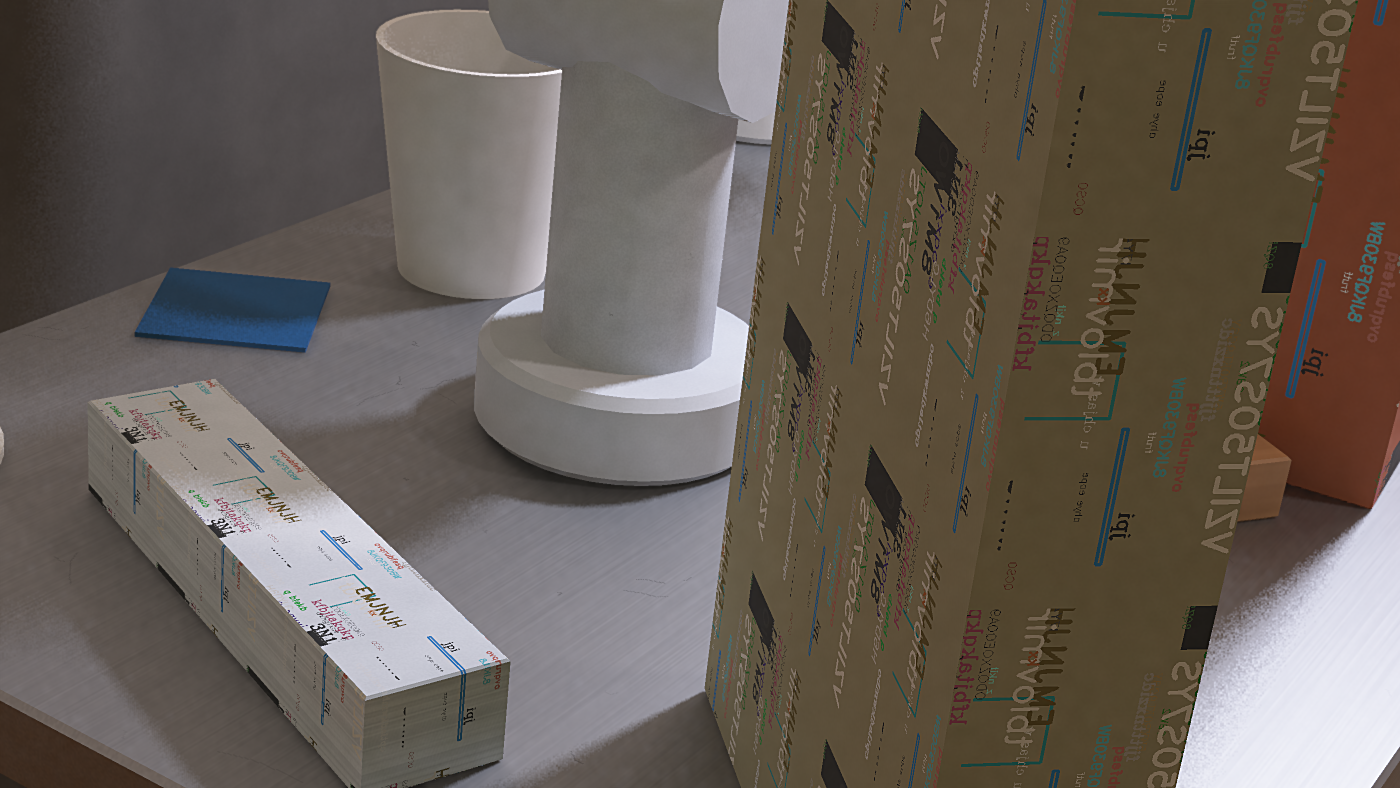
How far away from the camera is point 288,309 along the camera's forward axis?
92.8 centimetres

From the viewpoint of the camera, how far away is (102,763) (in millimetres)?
649

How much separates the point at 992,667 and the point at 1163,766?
2.04 inches

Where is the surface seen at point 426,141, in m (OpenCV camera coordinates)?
(-0.111, -0.102, 0.927)

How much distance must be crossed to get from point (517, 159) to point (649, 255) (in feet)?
0.47

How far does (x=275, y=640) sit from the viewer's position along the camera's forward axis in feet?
2.19

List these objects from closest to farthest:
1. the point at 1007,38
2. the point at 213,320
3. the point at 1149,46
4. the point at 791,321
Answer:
the point at 1149,46, the point at 1007,38, the point at 791,321, the point at 213,320

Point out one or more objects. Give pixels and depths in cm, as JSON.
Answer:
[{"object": "box", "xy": [299, 588], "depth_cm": 67.0}]

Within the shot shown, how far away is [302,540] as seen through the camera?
695 millimetres

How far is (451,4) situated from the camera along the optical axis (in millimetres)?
1605

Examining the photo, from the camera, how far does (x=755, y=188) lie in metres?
1.12

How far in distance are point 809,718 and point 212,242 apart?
960mm

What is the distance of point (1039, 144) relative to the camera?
0.44 m

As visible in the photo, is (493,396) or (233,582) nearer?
(233,582)

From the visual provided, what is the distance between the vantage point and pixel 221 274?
37.51 inches

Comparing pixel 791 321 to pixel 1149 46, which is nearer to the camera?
pixel 1149 46

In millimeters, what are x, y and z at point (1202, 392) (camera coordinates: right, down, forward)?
(102, 0, 462)

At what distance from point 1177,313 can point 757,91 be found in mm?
350
